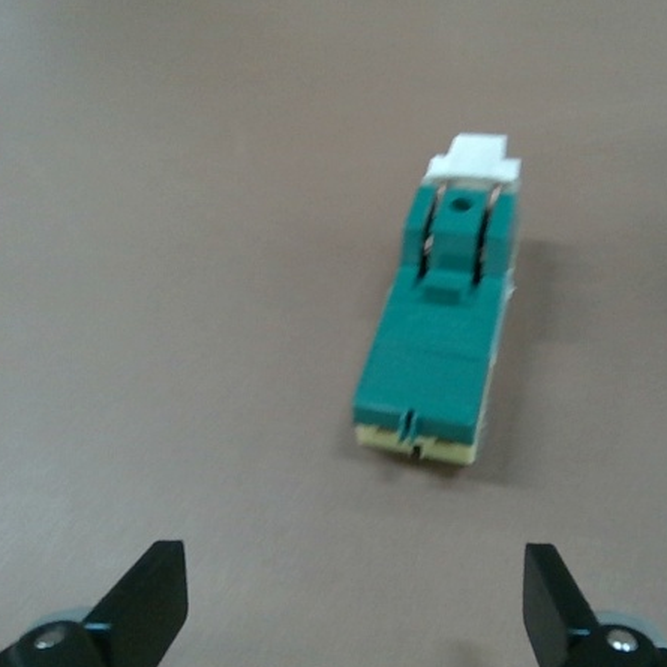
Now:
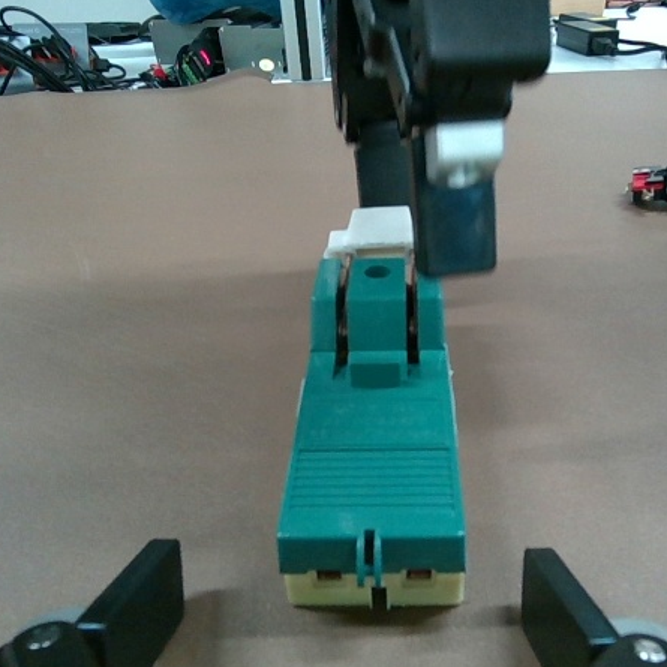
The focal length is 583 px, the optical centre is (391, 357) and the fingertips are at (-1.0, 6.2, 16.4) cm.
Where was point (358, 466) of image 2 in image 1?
[414, 363]
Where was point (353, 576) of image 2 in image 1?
[397, 436]
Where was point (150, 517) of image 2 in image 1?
[276, 366]
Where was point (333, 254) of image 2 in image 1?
[431, 180]
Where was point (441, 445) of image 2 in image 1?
[477, 357]
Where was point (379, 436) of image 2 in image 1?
[434, 343]
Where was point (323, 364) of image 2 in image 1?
[406, 277]
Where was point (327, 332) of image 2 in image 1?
[413, 250]
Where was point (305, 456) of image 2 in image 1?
[379, 349]
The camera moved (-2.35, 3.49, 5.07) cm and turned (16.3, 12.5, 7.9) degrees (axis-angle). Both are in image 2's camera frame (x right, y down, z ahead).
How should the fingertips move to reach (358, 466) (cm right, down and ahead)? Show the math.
Match in image 1: (414, 363)
Lens distortion: small
Without the rotation = (414, 363) rotated by (-16.3, -12.5, -7.9) degrees = (296, 541)
Disparity in y = 541 − 466 = 75 px
Pixels from centre = 541 − 357 = 184 px
Depth = (focal length × move down − pixels from centre × move ahead) ÷ disparity = (583 × 3.49 − 184 × 5.07) ÷ 75 = (2034.67 − 932.88) ÷ 75 = 1101.79 ÷ 75 = 14.7 cm
Right of the camera = (x − centre x) × depth ÷ focal length = (358 − 391) × 14.7 ÷ 583 = -0.8 cm
Down from the camera = (y − centre y) × depth ÷ focal length = (466 − 357) × 14.7 ÷ 583 = 2.7 cm
From the fingertips = (right, down, depth) − fingertips = (-0.8, 2.7, 14.7) − (-1.0, 6.2, 16.4) = (0.2, -3.5, -1.7) cm
Between the fingers? no
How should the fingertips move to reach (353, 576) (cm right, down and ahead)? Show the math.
Match in image 1: (397, 436)
Lens distortion: small
Without the rotation = (397, 436) rotated by (-16.3, -12.5, -7.9) degrees = (287, 628)
Disparity in x = 287 − 353 = -66 px
Pixels from centre = 287 − 391 = -104 px
Depth = (focal length × move right − pixels from centre × move ahead) ÷ disparity = (583 × (-2.35) − (-104) × 5.07) ÷ (-66) = (-1370.05 − (-527.28)) ÷ (-66) = -842.77 ÷ (-66) = 12.8 cm
Right of the camera = (x − centre x) × depth ÷ focal length = (353 − 391) × 12.8 ÷ 583 = -0.8 cm
Down from the camera = (y − centre y) × depth ÷ focal length = (576 − 357) × 12.8 ÷ 583 = 4.8 cm
From the fingertips = (right, down, depth) − fingertips = (-0.8, 4.8, 12.8) − (-1.0, 6.2, 16.4) = (0.2, -1.4, -3.6) cm
Between the fingers? maybe
